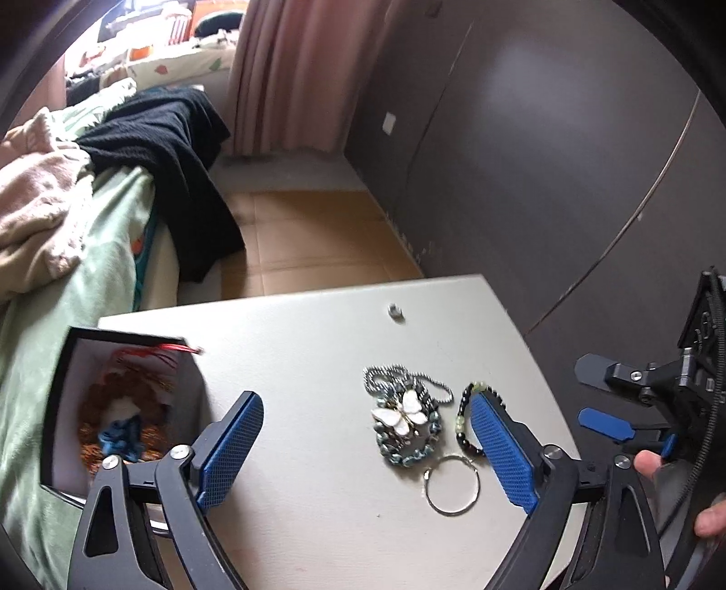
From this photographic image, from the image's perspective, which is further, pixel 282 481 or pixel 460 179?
pixel 460 179

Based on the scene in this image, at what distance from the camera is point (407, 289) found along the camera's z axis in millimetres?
295

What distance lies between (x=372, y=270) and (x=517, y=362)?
0.724 m

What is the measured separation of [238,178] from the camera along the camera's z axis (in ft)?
3.648

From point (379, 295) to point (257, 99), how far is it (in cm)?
130.0

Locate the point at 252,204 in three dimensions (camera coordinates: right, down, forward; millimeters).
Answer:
(-463, -455, 1018)

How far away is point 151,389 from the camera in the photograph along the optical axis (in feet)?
0.489

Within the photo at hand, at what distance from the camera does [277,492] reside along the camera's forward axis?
153mm

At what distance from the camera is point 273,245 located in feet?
2.978

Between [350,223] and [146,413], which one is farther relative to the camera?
[350,223]

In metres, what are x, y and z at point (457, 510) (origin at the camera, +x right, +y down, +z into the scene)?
(0.072, 0.152, 0.171)

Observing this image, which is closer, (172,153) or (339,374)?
(339,374)

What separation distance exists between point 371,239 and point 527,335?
0.667m

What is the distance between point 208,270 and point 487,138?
916 mm

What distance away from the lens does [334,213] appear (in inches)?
43.28

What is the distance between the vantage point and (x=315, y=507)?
0.505ft

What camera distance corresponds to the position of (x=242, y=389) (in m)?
0.189

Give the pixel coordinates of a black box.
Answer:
[64, 409]
